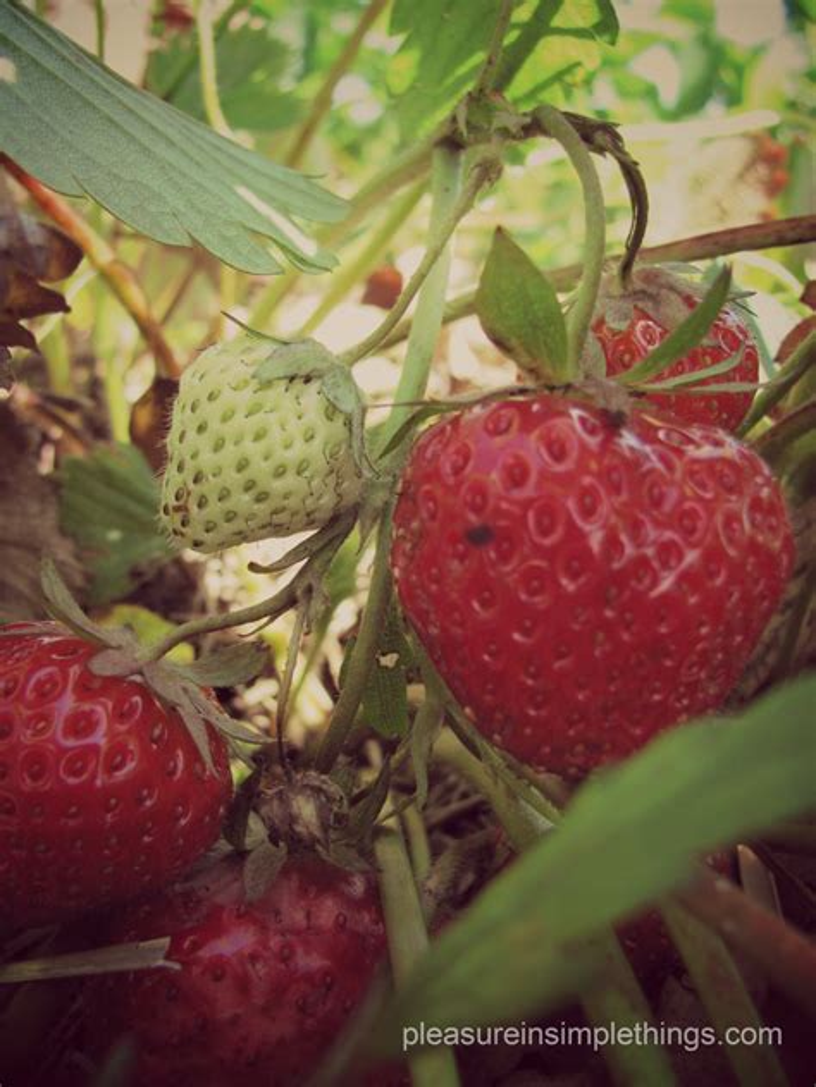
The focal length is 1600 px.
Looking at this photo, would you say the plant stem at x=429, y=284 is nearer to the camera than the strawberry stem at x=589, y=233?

no

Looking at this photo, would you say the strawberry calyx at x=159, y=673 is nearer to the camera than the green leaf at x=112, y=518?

yes

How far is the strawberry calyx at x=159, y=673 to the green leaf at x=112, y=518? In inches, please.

Just about 3.4 in.

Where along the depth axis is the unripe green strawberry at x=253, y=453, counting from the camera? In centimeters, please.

It's roughly 14.8 cm from the lens.

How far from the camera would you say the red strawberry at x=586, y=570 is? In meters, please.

It's 0.133 m away.

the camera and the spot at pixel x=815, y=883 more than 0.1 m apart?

yes

